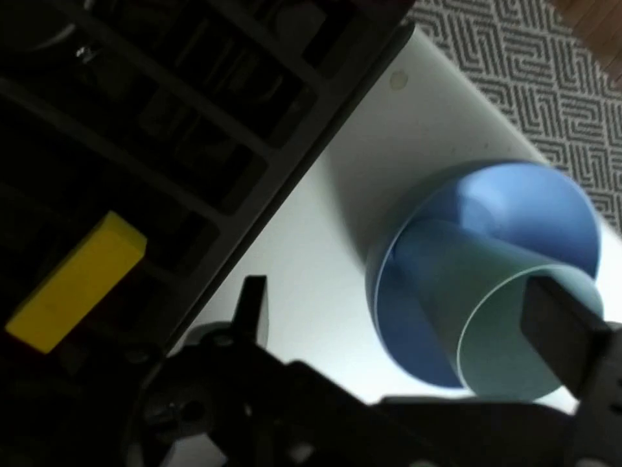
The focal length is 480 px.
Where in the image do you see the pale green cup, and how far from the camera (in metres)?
[447,272], 0.279 metres

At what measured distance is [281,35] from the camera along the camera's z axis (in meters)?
0.308

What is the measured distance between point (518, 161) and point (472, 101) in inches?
2.87

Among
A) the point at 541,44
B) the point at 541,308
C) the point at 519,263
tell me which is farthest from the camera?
the point at 541,44

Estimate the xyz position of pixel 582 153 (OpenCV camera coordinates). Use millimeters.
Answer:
(809, -239, 1427)

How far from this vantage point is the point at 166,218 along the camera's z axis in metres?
0.300

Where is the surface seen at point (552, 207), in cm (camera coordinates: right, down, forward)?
(16.6, -1.8, 32.9)

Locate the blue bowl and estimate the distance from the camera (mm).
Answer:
[551,207], 331 mm

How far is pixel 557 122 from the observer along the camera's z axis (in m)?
1.376

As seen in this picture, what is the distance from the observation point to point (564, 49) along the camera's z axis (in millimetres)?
1308

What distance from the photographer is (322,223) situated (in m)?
0.345

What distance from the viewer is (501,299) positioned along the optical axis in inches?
11.66

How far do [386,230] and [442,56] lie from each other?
128mm

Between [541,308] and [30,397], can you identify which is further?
[30,397]

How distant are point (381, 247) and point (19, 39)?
9.58 inches

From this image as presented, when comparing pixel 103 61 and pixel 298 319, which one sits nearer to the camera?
pixel 103 61

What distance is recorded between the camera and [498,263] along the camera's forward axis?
0.255 m

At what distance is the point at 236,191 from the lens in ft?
0.951

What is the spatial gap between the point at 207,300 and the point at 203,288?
0.137 feet
